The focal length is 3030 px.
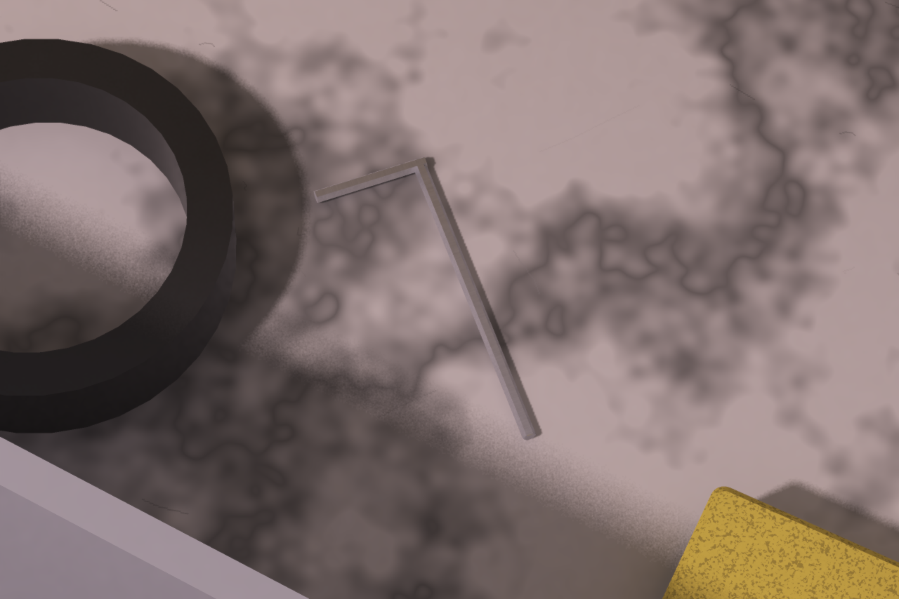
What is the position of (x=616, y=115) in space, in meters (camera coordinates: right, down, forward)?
(0.044, -0.048, 0.792)

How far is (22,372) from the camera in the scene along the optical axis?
73.1cm

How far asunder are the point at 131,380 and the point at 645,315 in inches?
5.19

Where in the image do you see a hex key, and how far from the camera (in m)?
(458, 266), 0.769 m

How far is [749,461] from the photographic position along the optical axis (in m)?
0.753

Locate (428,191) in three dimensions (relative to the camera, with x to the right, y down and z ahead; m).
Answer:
(-0.005, -0.028, 0.778)

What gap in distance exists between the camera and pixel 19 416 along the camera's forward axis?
29.15 inches

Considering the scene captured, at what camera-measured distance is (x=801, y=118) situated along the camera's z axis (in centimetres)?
79.4

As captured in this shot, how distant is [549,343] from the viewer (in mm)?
764

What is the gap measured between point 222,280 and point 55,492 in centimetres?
14.3

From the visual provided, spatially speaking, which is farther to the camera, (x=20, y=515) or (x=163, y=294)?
(x=163, y=294)

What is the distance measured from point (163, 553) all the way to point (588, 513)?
16.3 cm

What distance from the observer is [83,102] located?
0.774 meters

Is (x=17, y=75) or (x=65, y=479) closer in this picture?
(x=65, y=479)

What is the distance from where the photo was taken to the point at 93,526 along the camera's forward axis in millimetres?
613

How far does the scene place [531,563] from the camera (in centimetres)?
74.0

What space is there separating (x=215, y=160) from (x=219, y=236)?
2.1 cm
